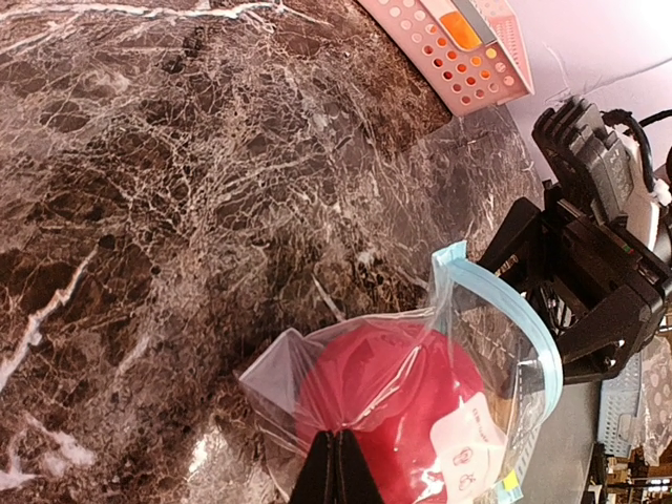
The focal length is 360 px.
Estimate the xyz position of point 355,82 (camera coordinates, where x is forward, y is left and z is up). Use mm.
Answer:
(226, -19, 116)

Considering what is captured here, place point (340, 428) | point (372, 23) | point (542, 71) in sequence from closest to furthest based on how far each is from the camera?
point (340, 428) → point (372, 23) → point (542, 71)

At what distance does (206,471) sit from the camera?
0.371 ft

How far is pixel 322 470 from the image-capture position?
70 mm

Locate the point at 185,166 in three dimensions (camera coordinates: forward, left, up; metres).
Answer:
(0.136, 0.058, 0.035)

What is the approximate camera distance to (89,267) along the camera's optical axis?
0.105 meters

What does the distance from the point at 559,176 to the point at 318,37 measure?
174 mm

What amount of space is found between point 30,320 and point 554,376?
0.190 metres

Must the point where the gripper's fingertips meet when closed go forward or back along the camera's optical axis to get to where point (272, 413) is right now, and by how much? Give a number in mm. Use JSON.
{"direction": "forward", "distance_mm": 43}

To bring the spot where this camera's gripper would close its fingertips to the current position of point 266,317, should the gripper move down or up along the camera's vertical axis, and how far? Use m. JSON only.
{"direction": "up", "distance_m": 0.027}

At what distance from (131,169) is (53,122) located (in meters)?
0.038

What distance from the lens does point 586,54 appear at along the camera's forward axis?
41.2 centimetres

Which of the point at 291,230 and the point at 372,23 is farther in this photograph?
the point at 372,23

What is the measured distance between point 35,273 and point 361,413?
0.114m

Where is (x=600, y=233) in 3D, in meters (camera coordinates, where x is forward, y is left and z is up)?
(0.151, -0.143, 0.010)

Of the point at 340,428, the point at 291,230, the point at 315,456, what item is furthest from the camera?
the point at 291,230

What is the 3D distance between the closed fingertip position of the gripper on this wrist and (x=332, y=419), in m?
0.009

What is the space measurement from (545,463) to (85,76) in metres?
0.524

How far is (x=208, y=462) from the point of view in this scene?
0.377 feet

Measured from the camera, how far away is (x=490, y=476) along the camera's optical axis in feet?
0.321

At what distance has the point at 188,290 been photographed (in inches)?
5.01

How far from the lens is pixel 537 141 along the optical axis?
123 millimetres

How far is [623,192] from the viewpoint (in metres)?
0.112

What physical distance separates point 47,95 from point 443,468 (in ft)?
0.627

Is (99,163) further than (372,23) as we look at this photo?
No

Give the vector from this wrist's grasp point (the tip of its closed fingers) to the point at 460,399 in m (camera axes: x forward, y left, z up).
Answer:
(0.009, -0.039, 0.008)
